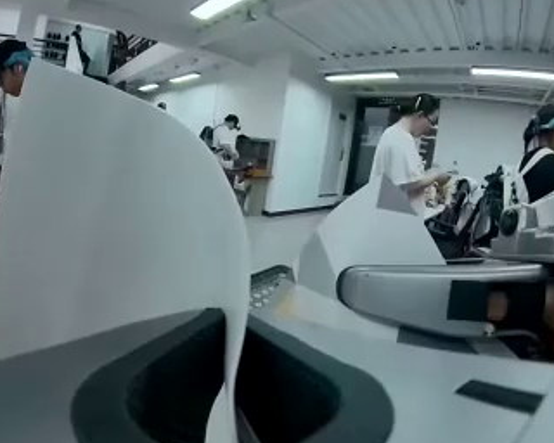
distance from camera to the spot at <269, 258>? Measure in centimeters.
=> 296 cm.
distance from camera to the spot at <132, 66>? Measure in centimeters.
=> 480 cm.
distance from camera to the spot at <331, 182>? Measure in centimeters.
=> 565 cm.
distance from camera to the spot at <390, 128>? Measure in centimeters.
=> 152 cm.
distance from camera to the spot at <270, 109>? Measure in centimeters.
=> 420 cm.
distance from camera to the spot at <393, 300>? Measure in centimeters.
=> 13 cm.
